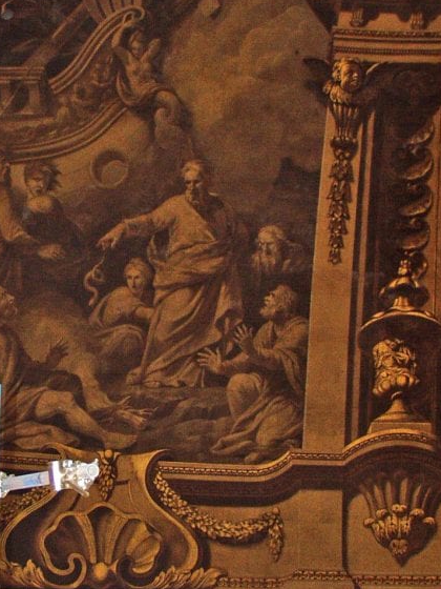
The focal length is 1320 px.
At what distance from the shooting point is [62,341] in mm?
12426

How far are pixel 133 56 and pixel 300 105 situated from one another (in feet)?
5.80

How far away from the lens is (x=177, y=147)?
13.0 meters

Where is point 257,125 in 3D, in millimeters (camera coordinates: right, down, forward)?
(366, -1677, 13187)

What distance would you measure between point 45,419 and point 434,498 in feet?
13.0

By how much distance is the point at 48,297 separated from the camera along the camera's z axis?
40.6 ft

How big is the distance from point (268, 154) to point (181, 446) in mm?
3031

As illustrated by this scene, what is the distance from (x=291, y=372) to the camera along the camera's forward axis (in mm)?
13112

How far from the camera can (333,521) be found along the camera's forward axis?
12946 millimetres

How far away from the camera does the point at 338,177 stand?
525 inches

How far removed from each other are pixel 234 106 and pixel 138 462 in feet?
11.9

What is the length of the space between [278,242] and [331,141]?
3.75 ft

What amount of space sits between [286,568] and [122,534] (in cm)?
165

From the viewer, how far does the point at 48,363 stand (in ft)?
40.5

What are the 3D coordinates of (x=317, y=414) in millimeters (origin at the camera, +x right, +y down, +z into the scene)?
(955, 1190, 13104)

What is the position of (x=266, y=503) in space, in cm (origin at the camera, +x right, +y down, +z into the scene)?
(44, 203, 1283)

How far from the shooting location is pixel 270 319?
43.2ft

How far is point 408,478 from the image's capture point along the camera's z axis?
515 inches
